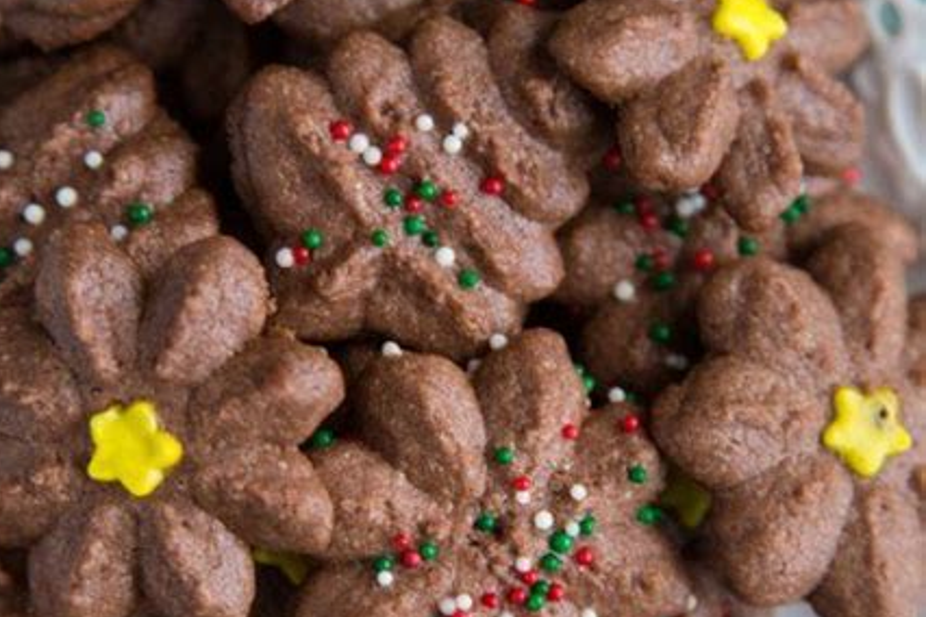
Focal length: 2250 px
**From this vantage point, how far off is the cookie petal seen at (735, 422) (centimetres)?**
22 centimetres or so.

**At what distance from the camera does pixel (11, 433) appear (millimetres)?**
Roughly 216 millimetres from the viewpoint.

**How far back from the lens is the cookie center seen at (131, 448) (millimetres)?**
Maybe 213 millimetres.

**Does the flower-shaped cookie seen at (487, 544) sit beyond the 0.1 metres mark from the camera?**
yes

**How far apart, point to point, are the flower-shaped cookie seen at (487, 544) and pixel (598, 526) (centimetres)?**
About 1 centimetre, straight-line.

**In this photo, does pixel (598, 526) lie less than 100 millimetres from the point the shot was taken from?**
no

